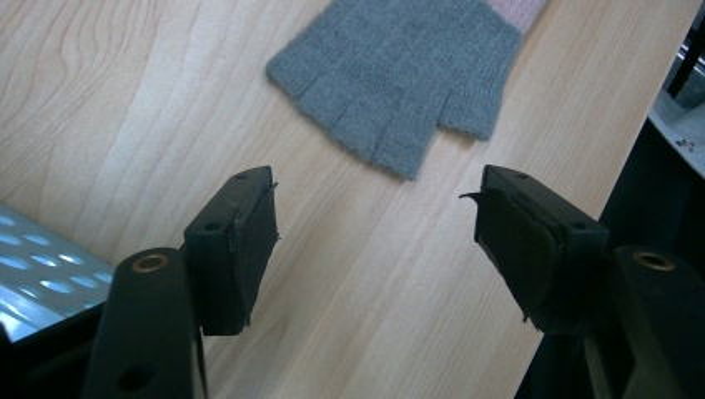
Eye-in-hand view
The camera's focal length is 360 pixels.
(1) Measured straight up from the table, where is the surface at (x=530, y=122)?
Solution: It's 0.0 inches up.
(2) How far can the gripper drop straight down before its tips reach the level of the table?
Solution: The drop is 3.0 inches.
